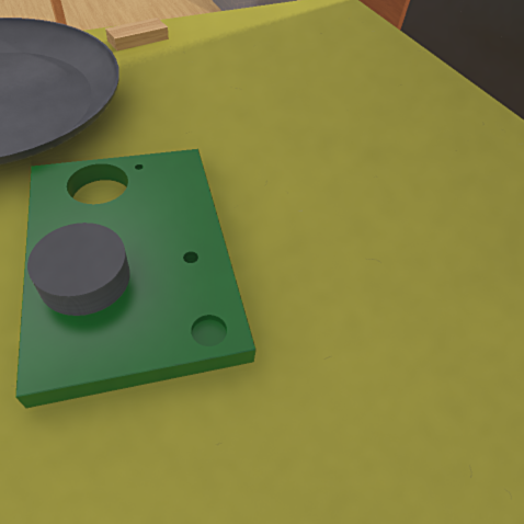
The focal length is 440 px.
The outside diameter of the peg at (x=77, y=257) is 5.2 centimeters.
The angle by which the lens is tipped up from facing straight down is 39 deg.
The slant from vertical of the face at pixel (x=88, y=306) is 0 deg.
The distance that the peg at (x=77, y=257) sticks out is 1.9 centimeters.
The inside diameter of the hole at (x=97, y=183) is 4.2 centimeters.
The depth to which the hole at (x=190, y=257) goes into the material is 0.8 centimeters.
